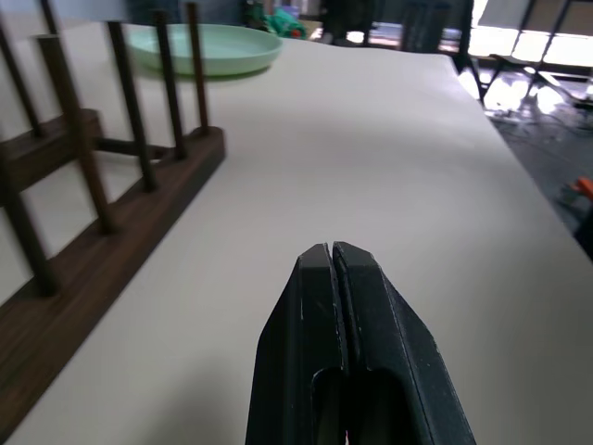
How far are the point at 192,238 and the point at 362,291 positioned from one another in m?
0.140

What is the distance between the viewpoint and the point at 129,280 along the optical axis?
167 mm

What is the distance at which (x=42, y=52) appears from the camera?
0.126m

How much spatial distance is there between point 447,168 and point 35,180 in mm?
286

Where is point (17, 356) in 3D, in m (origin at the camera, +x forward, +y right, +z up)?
(0.116, -0.090, -0.043)

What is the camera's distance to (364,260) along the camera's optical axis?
83 mm

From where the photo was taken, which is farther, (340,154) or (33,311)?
(340,154)

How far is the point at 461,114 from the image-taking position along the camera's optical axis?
375 mm

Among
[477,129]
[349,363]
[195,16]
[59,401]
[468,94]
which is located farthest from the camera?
[468,94]

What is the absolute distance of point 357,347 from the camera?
0.204 ft

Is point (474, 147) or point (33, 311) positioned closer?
point (33, 311)

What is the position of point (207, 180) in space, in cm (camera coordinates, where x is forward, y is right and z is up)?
(24.1, -5.8, 2.9)

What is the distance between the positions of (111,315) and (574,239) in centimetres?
25.4

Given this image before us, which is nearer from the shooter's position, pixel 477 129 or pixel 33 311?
pixel 33 311

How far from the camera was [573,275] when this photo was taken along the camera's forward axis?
0.190m

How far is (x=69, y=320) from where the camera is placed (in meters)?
0.134

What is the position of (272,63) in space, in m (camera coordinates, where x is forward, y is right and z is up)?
(0.483, -0.030, 0.213)

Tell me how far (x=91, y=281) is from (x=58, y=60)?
84mm

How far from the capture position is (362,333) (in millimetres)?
64

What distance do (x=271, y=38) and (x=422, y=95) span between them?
229 mm

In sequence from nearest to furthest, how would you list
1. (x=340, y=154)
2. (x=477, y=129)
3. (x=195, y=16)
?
(x=195, y=16) → (x=340, y=154) → (x=477, y=129)

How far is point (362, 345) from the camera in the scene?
0.203 feet

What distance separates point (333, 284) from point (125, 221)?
0.139 metres
